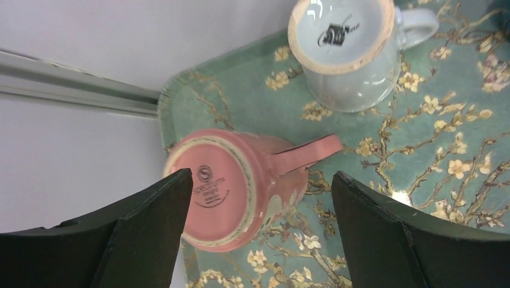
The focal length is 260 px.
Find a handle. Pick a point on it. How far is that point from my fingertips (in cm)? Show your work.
Where the fingertips would meet: at (259, 177), depth ≈ 14.9 cm
Handle: at (302, 156), depth ≈ 18.9 cm
Forward = object depth - fingertip depth = 18.9 - 14.9 = 4.0 cm
Right of the fingertips ≈ 3.1 cm
Down from the fingertips ≈ -1.0 cm
Distance = sqrt(forward^2 + right^2 + down^2) = sqrt(4.0^2 + 3.1^2 + (-1.0)^2) = 5.2 cm
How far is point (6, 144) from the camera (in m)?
0.217
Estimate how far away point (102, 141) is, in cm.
29.8
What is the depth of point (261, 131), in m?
0.286
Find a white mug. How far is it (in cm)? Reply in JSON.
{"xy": [349, 34], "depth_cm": 16.4}
